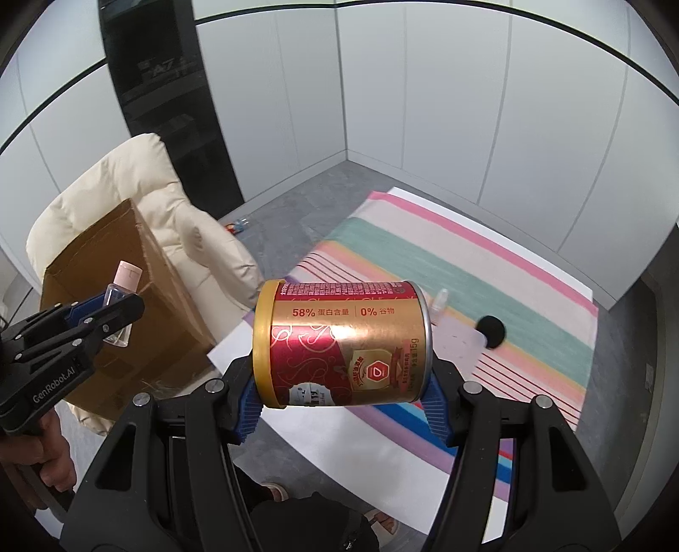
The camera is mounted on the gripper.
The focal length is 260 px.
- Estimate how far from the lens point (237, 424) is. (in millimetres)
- about 62mm
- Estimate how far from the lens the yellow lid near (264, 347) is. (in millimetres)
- about 85mm
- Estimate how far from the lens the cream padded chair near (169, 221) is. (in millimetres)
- about 550mm
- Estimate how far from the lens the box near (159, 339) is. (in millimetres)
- about 280mm
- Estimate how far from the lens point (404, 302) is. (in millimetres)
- about 94mm
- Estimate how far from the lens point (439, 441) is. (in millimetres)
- about 264mm
